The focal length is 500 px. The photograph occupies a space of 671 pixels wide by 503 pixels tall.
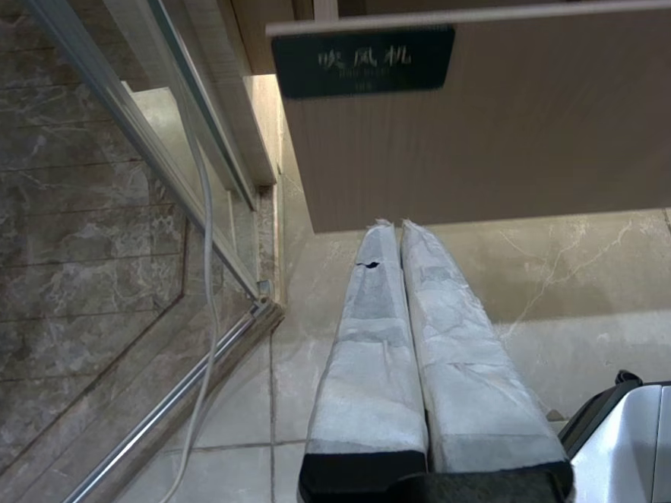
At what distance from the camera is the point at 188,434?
605 mm

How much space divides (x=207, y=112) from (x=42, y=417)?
426mm

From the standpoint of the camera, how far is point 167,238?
0.702 meters

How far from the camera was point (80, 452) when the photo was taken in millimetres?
581

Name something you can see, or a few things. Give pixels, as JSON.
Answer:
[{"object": "dark label", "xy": [364, 59]}]

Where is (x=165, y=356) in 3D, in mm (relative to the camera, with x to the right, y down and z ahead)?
(-218, 134, 620)

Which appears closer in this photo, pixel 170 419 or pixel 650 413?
pixel 650 413

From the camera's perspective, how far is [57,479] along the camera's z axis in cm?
57.1

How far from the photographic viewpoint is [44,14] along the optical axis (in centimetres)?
21.5

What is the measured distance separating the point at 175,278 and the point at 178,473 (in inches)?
9.88

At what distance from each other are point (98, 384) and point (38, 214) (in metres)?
0.278

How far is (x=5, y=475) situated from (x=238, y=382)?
0.931ft

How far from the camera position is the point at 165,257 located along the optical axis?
68.8 cm

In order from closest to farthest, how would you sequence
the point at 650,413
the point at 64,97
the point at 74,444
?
1. the point at 650,413
2. the point at 74,444
3. the point at 64,97

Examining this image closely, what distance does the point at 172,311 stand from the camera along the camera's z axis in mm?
652

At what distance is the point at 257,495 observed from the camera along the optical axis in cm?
59.3

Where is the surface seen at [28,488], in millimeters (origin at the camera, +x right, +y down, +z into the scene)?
(-360, 278, 569)

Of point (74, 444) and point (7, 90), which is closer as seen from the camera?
point (74, 444)
